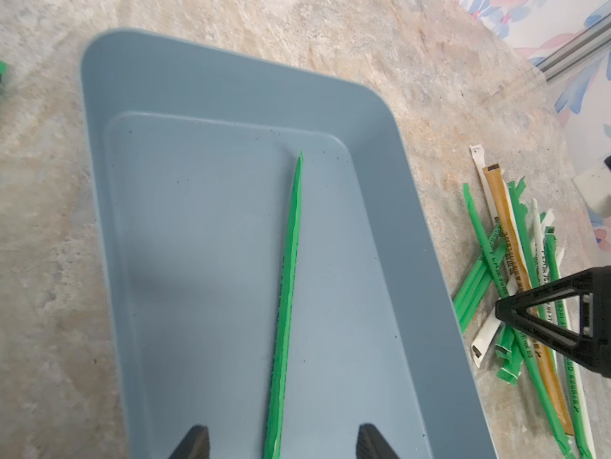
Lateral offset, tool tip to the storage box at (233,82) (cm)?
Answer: 2.9 centimetres to the left
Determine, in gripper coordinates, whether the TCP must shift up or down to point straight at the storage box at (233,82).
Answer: up
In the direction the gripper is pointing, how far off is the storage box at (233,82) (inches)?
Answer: 5.0 inches
